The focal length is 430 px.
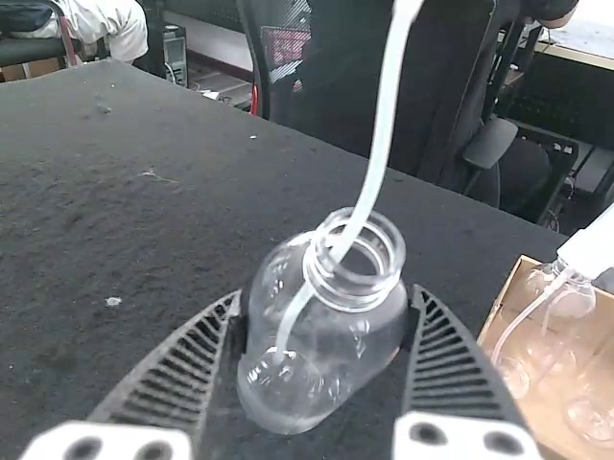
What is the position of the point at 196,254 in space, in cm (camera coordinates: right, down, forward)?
(-8.6, 2.4, 35.5)

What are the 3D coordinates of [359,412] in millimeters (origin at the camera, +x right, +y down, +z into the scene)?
(35, 113, 264)

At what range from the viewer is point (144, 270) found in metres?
0.336

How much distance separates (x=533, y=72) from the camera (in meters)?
1.694

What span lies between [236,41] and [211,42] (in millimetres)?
166

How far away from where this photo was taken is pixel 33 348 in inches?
10.98

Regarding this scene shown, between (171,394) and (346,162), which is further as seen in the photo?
(346,162)

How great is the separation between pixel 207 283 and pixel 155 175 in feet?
0.516

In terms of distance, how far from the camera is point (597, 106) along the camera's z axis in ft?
5.512

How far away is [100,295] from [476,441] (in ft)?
0.974

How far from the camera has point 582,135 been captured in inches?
69.29

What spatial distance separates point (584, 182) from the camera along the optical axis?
1740 mm

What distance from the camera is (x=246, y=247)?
14.39 inches

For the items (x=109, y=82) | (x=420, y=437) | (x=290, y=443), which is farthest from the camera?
(x=109, y=82)

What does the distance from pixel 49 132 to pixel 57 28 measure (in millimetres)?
1348

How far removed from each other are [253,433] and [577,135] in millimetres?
1955

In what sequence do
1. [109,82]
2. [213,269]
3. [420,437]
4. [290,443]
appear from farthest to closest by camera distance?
1. [109,82]
2. [213,269]
3. [290,443]
4. [420,437]

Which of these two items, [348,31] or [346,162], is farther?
[348,31]

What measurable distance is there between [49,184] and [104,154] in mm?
65

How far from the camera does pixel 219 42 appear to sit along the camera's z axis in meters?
2.521

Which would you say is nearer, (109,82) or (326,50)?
(109,82)

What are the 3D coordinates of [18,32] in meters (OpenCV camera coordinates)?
(-0.961, -0.656, 1.477)

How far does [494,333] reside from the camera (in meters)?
0.317
